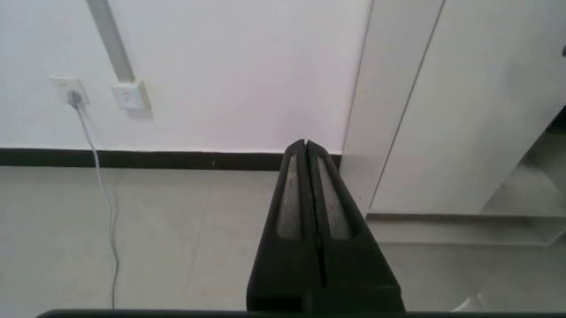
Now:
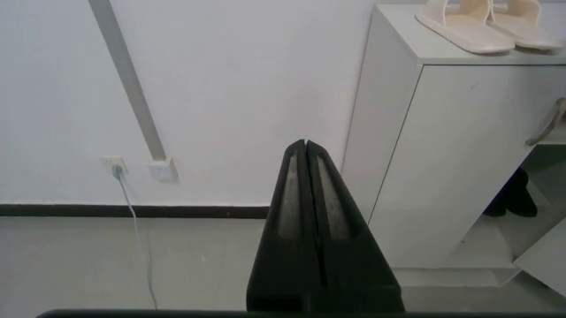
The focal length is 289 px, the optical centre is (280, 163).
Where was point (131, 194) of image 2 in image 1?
[94, 134]
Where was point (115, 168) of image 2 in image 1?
[71, 94]
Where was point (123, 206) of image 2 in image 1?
[85, 151]
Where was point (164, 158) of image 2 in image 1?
[132, 79]
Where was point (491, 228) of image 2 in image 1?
[533, 173]
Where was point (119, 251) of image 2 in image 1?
[78, 204]
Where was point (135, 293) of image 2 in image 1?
[92, 251]
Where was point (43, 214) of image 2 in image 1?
out of view
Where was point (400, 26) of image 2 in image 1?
out of view
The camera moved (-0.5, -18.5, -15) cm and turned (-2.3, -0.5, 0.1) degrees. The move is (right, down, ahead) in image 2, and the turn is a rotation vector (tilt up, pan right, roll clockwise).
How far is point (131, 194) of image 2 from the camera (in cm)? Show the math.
Match in image 1: (94, 134)
Lens distortion: small
Without the rotation = (94, 134) rotated by (2.3, 0.5, -0.1) degrees = (97, 123)
Shift in y = 123 - 194 = -71 px
Pixels from centre = 123 - 163 = -40 px
Depth = (focal length × move down - pixels from centre × move ahead) / shift = (289 × (-18.5) - (-40) × (-15)) / (-71) = (-5346.5 - 600) / (-71) = -5946.5 / (-71) = 83.8 cm
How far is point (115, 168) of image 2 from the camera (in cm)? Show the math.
Match in image 1: (71, 94)
Lens distortion: small
Without the rotation = (71, 94) rotated by (2.3, 0.5, -0.1) degrees = (73, 82)
Shift in y = 82 - 168 = -86 px
Pixels from centre = 82 - 163 = -81 px
Depth = (focal length × move down - pixels from centre × move ahead) / shift = (289 × (-18.5) - (-81) × (-15)) / (-86) = (-5346.5 - 1215) / (-86) = -6561.5 / (-86) = 76.3 cm
